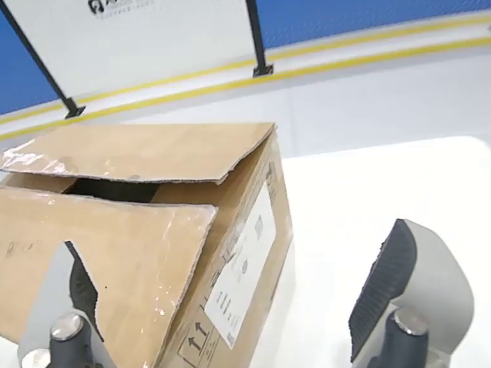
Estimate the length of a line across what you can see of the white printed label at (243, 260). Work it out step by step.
Actual size ~ 12.4 cm
Endpoints: (217, 330), (269, 195)
Apparent size = sqrt((269 - 217)**2 + (330 - 195)**2) = 145 px
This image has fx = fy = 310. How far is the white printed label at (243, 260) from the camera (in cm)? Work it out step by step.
Depth = focal length * actual size / apparent size = 310 * 12.4 / 145 = 26.5 cm
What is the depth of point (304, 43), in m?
1.956
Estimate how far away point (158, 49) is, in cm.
201.4
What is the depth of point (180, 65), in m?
2.098
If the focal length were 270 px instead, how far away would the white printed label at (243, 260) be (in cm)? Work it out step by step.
Depth = focal length * actual size / apparent size = 270 * 12.4 / 145 = 23.1 cm
